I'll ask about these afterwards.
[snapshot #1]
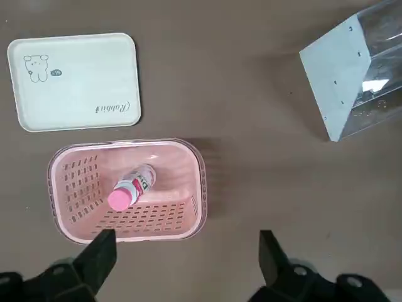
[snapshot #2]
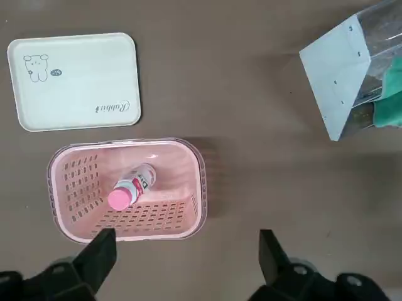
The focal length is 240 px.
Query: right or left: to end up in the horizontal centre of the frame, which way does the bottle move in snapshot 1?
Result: Right.
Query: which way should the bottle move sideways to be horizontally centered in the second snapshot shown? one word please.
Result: Right.
